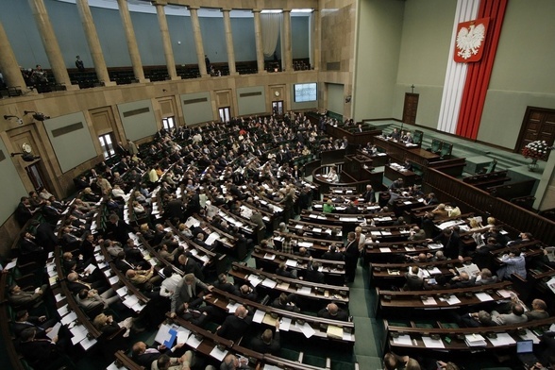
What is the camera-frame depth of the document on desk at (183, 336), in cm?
471.1
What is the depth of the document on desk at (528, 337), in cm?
438.3
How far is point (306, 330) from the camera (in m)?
4.703
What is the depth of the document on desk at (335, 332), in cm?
462.5
